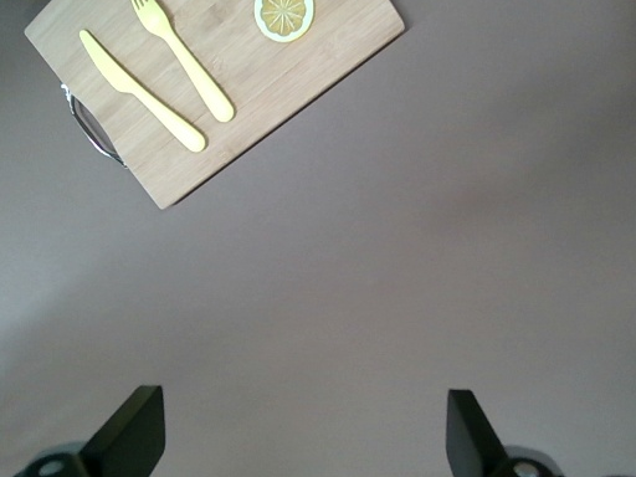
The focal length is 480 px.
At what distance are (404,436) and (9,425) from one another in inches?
23.00

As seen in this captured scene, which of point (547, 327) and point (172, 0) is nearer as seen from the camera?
point (172, 0)

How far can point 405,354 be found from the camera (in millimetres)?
565

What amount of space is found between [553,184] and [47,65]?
1.828ft

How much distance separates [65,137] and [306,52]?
304mm

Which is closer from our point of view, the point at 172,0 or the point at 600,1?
the point at 600,1

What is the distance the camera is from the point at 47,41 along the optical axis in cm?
51.5

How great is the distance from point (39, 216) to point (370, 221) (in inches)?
16.17

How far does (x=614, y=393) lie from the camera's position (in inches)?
20.77

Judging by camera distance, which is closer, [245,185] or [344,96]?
[344,96]

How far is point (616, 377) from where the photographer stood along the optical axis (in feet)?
1.710

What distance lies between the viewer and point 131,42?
0.495 meters

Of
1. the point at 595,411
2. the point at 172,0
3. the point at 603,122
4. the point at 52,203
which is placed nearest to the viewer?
the point at 603,122

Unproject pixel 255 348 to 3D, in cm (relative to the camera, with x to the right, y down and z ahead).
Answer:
(-7.7, 13.6, 60.5)

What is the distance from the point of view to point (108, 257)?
23.84 inches

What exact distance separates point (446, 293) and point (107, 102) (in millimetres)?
424

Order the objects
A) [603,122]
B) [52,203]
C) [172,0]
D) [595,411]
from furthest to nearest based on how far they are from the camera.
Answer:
[52,203] → [595,411] → [172,0] → [603,122]

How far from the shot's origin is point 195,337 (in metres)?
0.618

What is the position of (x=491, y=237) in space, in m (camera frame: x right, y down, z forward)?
(0.183, -0.001, 0.500)

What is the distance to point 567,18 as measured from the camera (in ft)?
1.378

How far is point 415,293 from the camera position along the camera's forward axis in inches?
21.17

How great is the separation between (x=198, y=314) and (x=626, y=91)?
1.724 ft

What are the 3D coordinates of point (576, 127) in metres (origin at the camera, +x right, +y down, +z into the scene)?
(0.251, -0.108, 0.448)
